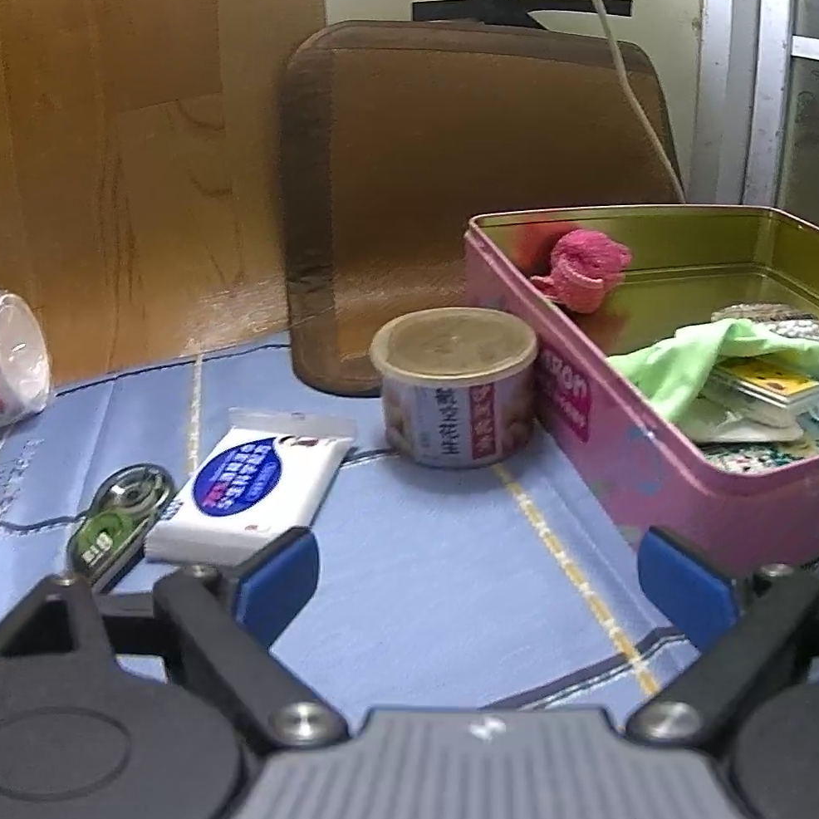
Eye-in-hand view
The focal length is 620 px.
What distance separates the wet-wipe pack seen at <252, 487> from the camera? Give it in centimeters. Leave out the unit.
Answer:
27.3
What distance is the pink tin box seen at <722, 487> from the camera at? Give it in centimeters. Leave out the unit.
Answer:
20.0
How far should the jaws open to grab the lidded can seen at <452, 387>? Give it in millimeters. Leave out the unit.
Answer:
75
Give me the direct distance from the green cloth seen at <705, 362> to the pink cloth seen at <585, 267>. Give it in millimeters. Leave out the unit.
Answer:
168
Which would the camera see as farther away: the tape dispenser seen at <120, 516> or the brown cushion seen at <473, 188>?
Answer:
brown cushion
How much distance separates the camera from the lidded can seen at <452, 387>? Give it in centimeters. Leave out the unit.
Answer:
28.5
